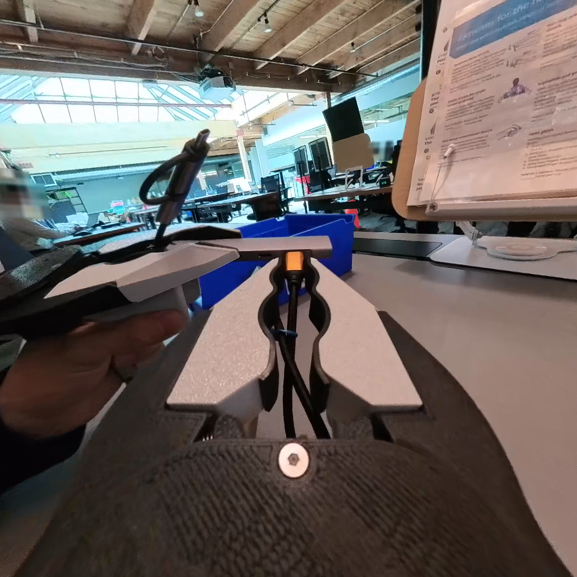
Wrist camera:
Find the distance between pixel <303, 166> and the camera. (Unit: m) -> It's 3.030 m away.
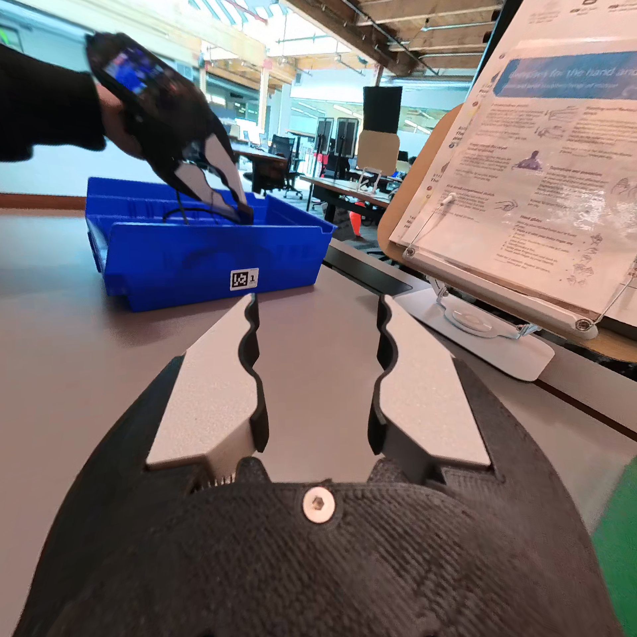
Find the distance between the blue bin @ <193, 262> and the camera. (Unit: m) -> It's 0.304 m away.
